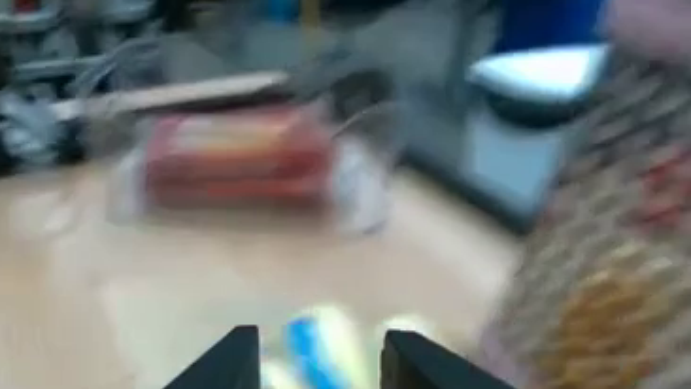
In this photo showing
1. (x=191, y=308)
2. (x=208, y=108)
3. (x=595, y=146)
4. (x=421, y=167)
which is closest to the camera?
(x=595, y=146)

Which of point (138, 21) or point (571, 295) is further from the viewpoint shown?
point (138, 21)

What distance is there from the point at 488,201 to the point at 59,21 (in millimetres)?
1935

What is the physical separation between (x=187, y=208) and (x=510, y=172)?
1363mm

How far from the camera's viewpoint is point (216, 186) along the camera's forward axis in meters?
0.486

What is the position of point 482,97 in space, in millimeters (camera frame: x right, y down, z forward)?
(353, -253, 1710)

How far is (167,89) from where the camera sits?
722 mm

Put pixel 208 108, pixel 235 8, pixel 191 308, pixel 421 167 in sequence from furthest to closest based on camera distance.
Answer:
pixel 235 8 → pixel 208 108 → pixel 421 167 → pixel 191 308

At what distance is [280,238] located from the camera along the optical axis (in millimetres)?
467

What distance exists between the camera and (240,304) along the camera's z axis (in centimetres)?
39.3

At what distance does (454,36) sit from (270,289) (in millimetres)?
2848

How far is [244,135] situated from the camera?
50.2 centimetres

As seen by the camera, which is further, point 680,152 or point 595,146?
point 595,146

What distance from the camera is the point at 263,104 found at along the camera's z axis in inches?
27.29

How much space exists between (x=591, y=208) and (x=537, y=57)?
163.5cm

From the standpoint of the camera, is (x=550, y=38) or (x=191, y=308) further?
(x=550, y=38)

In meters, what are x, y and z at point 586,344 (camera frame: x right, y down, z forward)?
(0.105, 0.067, 0.280)

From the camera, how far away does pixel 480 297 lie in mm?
421

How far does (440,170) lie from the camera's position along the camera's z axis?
55.4 centimetres

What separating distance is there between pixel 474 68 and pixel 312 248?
1378 millimetres

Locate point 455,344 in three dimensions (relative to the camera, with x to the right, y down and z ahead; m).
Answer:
(0.066, 0.091, 0.376)

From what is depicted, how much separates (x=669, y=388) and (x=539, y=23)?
9.542 feet

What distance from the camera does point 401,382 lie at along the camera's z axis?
0.093 meters
